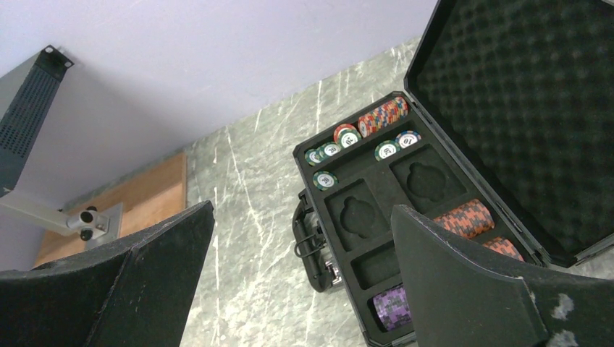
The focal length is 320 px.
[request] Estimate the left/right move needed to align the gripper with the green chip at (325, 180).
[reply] 0.025 metres right.
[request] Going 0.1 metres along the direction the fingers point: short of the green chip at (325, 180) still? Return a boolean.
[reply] True
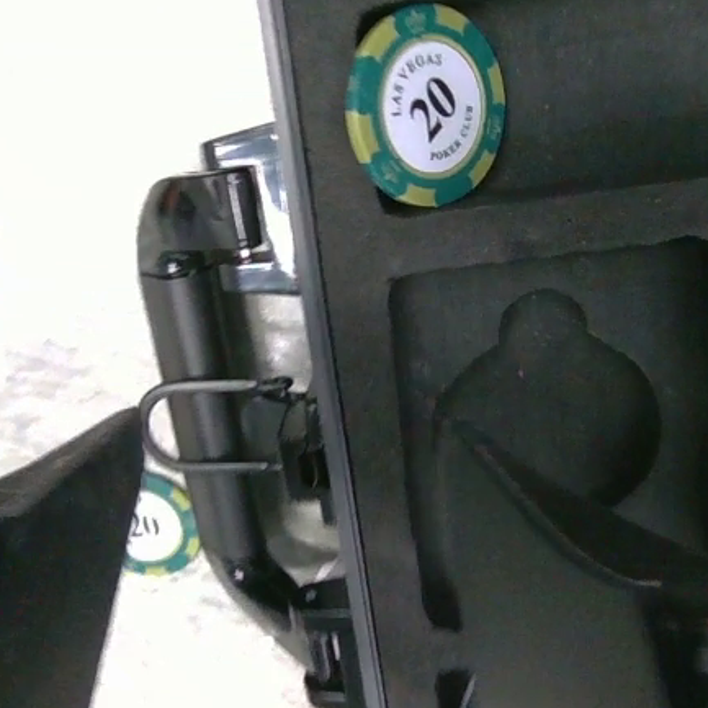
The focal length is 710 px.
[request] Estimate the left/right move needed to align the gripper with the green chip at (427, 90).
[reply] 0.028 metres right.
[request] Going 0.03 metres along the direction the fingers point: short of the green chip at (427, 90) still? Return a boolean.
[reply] True
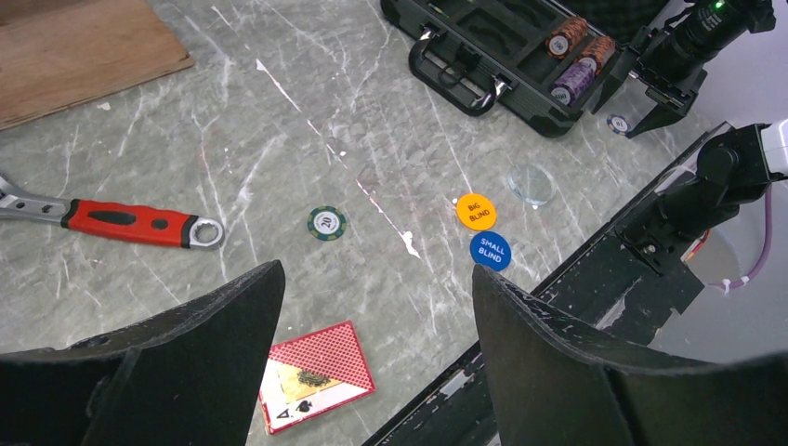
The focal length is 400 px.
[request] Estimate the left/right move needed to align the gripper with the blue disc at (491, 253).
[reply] 0.114 metres right.
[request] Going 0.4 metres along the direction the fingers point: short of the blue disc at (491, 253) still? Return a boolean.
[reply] False
